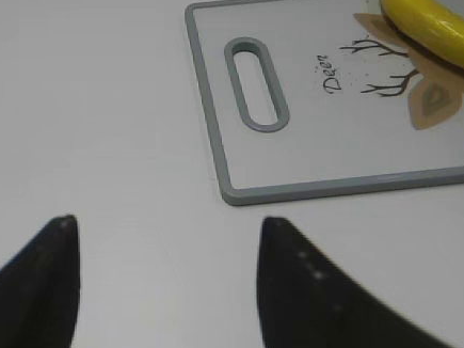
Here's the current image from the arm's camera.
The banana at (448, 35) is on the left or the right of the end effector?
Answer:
right
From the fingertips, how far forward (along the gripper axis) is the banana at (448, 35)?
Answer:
approximately 13.0 inches
